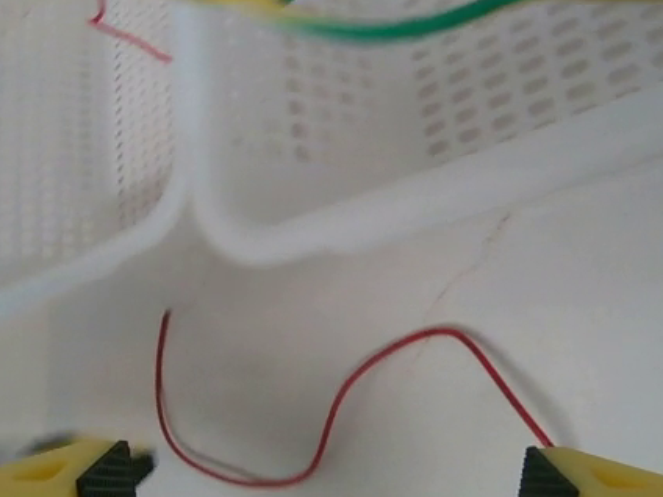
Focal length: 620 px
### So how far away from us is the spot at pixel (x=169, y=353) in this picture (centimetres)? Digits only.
40.2

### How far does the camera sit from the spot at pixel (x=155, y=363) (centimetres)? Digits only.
41.1

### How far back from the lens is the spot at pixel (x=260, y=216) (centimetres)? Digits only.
21.9

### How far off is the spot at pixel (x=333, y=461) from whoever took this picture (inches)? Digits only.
12.0

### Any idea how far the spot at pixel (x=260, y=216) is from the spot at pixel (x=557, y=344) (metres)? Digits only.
0.126

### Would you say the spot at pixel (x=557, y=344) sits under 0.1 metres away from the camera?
no

